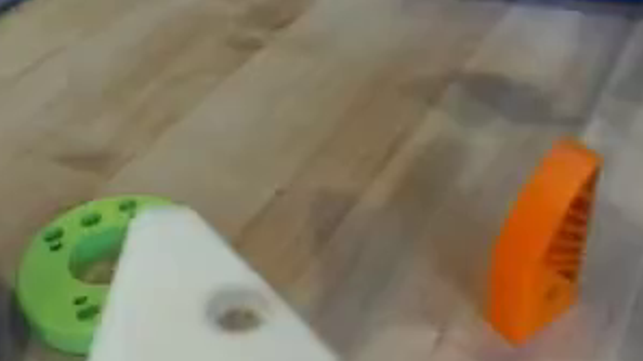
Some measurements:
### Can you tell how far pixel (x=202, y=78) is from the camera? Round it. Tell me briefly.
0.53 m, roughly.

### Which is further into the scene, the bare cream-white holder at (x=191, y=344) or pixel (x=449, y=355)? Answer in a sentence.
Pixel (x=449, y=355) is further.

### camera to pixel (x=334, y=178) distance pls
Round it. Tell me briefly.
Maybe 0.44 m.

